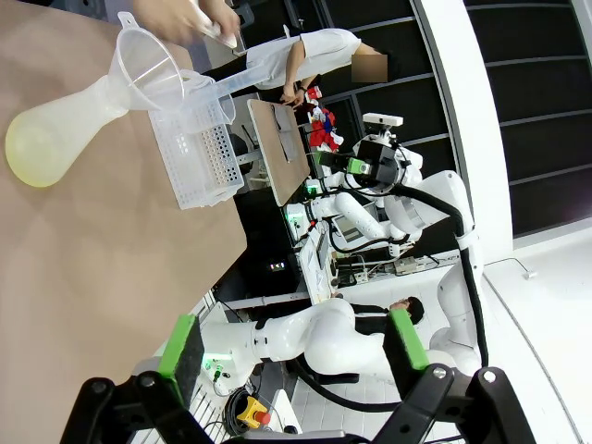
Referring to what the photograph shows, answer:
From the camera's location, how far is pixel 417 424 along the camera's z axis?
0.078 meters

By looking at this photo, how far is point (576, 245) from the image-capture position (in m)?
3.717

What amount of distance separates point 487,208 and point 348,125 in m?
2.168

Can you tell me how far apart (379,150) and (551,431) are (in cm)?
286.9

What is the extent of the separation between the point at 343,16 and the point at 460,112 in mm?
1949

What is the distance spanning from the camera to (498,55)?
3.462 meters

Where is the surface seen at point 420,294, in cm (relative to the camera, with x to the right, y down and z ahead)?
(159.4, 83.6, 401.5)

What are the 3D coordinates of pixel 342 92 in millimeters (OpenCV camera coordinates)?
(612, -1748, 4048)

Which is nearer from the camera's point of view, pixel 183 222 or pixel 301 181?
pixel 183 222

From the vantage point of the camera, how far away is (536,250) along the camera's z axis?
13.137 feet

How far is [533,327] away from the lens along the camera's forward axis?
284.7 centimetres

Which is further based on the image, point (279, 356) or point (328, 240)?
point (328, 240)

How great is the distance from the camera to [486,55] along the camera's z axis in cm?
349.8

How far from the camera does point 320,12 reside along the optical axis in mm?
3736

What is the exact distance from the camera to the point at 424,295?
397.3 centimetres

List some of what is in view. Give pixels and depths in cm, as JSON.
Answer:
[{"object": "flask", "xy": [65, 129], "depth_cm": 27.5}]

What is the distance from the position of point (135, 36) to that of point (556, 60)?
5.378 metres

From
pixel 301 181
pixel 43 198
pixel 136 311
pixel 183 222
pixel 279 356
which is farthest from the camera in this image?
pixel 301 181
